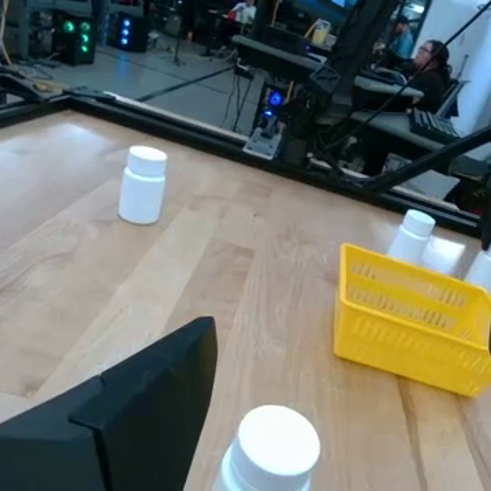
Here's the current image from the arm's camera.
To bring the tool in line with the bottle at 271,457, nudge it left.
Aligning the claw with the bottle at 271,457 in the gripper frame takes 0.026 m to the left and 0.081 m down.
